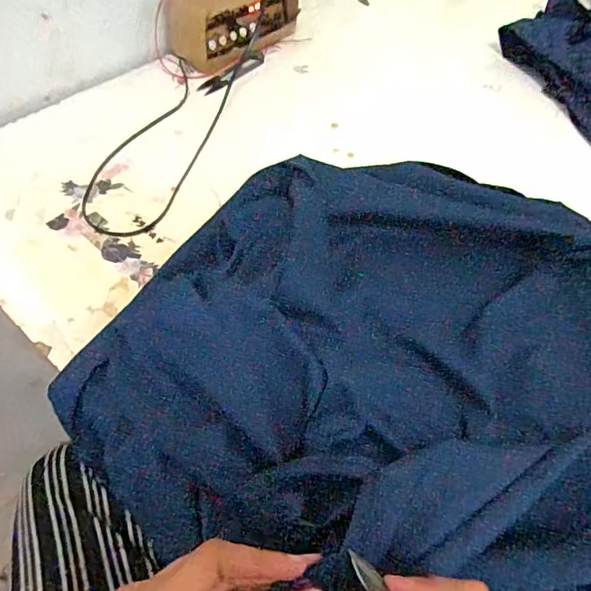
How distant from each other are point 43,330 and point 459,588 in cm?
37.1

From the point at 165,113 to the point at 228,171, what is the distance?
4.90 inches

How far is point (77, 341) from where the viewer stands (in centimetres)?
42.0

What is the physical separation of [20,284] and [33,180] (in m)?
0.13

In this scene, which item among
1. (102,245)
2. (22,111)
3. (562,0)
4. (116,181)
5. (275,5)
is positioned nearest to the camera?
(102,245)

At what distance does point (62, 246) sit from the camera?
1.564 ft

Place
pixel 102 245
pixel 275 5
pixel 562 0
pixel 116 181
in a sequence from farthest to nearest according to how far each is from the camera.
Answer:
pixel 562 0 > pixel 275 5 > pixel 116 181 > pixel 102 245

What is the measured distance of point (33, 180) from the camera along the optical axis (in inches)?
20.25

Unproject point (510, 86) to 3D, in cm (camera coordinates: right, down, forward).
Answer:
(29.9, -29.0, 68.4)

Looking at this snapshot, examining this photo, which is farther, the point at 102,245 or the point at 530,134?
the point at 530,134

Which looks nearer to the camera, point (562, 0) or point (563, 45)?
point (563, 45)

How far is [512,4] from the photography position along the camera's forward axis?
2.704 feet

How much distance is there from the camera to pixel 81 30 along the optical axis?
575mm

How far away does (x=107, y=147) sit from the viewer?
0.56 m

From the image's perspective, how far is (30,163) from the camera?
52.7 centimetres

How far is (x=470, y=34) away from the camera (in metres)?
0.76

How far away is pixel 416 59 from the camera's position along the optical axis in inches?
28.21

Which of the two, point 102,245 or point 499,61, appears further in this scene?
point 499,61

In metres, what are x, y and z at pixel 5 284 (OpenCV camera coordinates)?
(-0.268, -0.010, 0.449)

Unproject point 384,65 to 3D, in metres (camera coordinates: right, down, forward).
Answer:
(0.127, -0.328, 0.703)

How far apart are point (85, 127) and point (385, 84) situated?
1.291 feet

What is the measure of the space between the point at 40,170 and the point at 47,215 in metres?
0.06

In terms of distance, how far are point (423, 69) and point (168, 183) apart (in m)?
0.42
